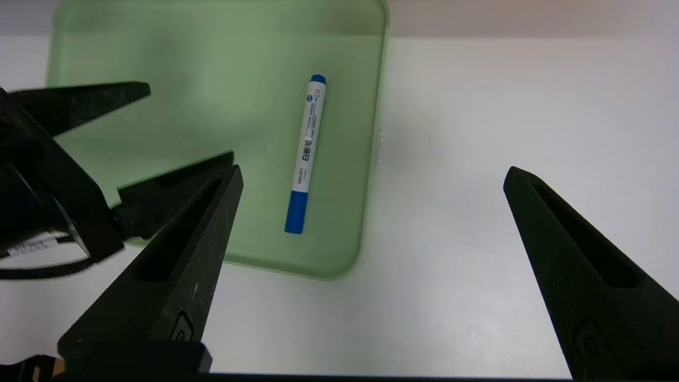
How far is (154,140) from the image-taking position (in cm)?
36.3

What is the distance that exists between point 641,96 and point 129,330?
356 mm

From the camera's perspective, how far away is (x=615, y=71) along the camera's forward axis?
0.891ft

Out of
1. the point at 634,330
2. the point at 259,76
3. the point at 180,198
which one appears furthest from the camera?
the point at 259,76

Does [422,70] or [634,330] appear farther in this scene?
[422,70]

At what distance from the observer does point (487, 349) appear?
0.283 meters

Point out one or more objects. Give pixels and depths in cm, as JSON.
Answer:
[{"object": "blue cap", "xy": [296, 212], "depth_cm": 31.0}, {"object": "green tray", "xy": [186, 47], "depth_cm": 35.9}]

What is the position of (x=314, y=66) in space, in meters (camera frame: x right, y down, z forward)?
(-0.027, -0.121, 0.326)

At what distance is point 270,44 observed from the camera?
0.338 metres

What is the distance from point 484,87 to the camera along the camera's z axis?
11.54 inches

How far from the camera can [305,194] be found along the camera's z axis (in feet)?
1.021

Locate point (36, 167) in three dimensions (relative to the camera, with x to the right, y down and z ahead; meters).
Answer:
(-0.139, -0.012, 0.156)

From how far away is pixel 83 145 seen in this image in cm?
38.4

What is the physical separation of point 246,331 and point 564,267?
31.0 cm

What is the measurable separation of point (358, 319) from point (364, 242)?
0.069 m

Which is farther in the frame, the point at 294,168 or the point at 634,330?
the point at 294,168

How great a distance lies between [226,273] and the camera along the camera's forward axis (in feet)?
1.111

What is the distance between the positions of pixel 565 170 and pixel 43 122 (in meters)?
0.372
